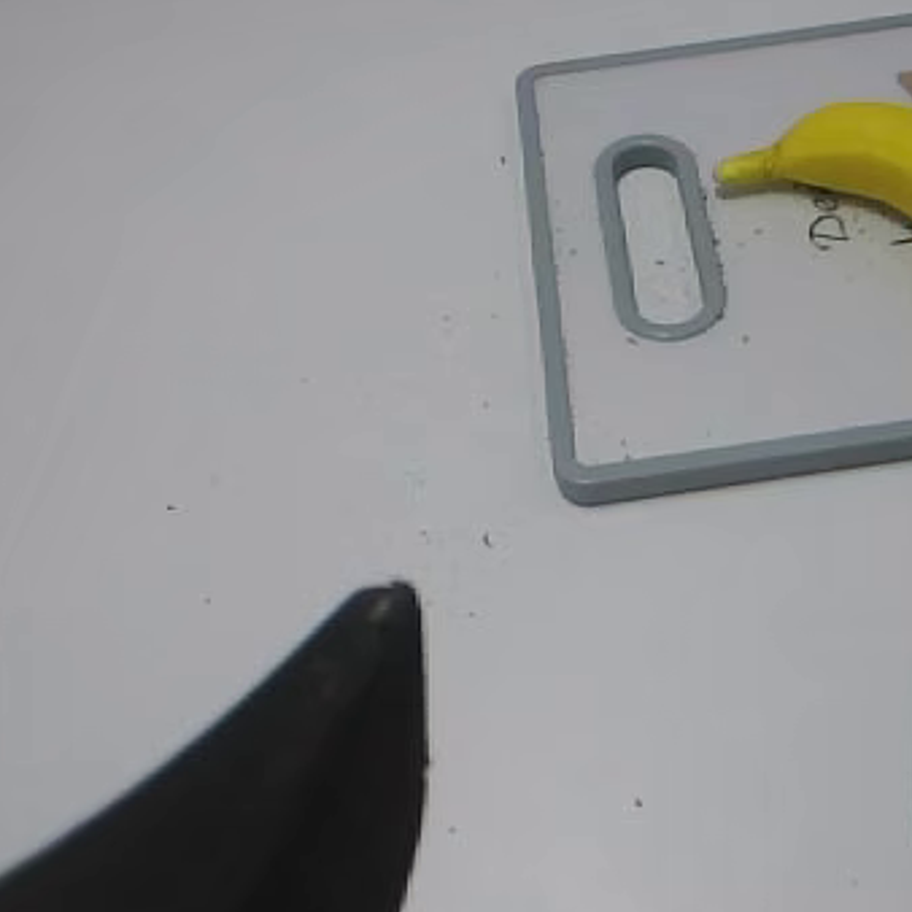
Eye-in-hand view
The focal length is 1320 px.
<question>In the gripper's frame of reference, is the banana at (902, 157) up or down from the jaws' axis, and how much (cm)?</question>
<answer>down by 3.9</answer>
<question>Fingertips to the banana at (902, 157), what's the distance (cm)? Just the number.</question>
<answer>38.2</answer>
